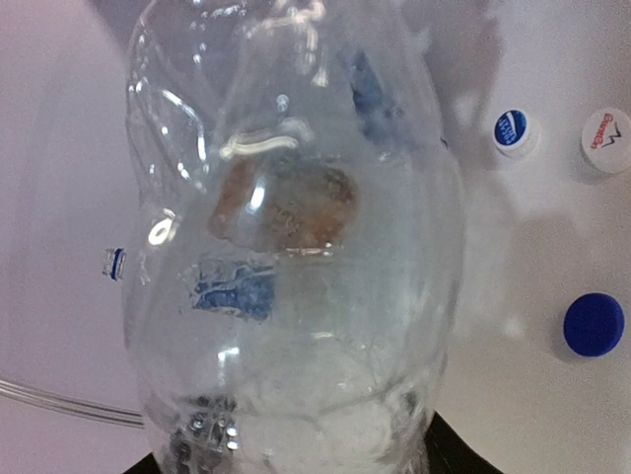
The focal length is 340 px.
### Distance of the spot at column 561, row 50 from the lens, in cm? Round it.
That's 15 cm.

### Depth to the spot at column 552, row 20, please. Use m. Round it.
0.16 m or so.

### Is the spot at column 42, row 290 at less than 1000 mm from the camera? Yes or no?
yes

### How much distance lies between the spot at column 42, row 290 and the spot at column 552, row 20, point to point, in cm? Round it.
About 87 cm apart.

